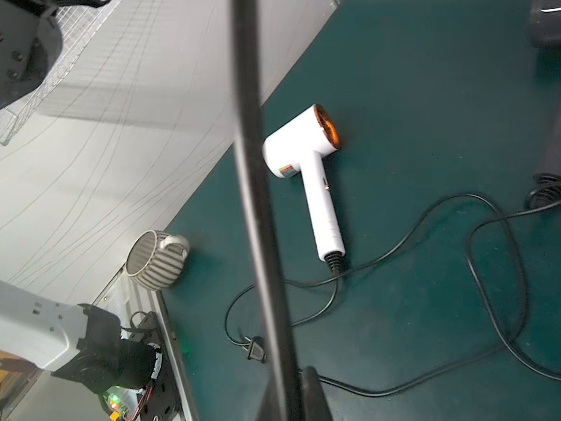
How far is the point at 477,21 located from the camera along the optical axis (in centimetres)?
48.1

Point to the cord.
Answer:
(249, 122)

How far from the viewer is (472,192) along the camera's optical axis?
1.207 ft

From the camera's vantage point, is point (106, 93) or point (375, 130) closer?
point (375, 130)

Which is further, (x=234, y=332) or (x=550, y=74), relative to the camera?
(x=234, y=332)

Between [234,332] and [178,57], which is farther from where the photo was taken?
[178,57]

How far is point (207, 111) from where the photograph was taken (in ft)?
2.399

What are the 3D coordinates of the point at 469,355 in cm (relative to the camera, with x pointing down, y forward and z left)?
(12.7, 30.1, -17.8)

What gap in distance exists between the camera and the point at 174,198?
30.59 inches

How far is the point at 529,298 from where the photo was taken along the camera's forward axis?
0.958ft

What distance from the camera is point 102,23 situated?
57.5 centimetres

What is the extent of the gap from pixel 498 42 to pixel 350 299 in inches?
15.38

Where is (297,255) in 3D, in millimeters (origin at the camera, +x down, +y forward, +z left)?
(61, 484, -27)

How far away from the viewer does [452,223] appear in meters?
0.365

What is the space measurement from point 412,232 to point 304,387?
342 millimetres

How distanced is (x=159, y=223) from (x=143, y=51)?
35.5 cm

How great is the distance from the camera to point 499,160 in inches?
14.37

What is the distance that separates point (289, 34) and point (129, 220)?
54.6 centimetres
